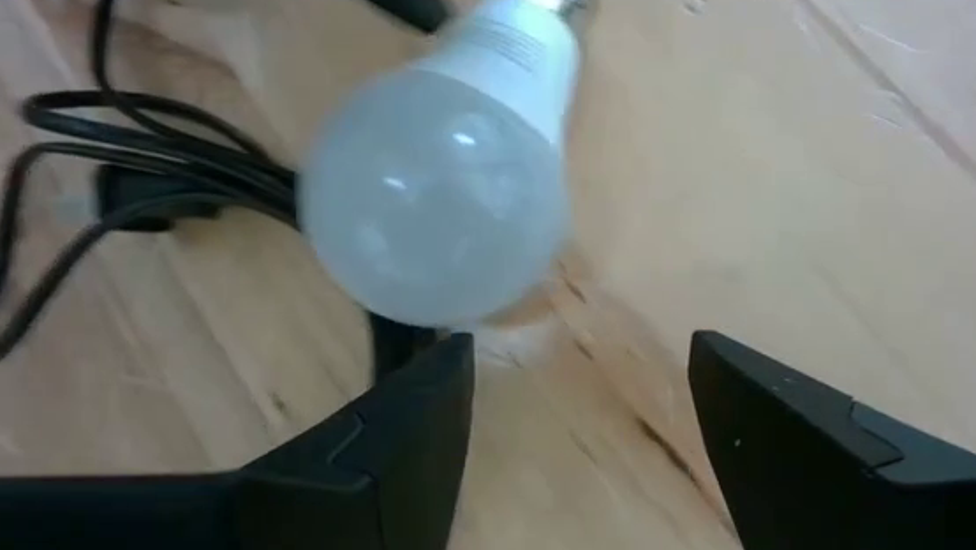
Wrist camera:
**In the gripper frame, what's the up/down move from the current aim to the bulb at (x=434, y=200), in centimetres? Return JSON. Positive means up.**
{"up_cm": 2.8}

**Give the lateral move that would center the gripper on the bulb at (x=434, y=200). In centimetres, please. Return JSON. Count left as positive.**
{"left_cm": 3.2}

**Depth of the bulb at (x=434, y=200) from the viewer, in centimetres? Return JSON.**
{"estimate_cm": 10.9}

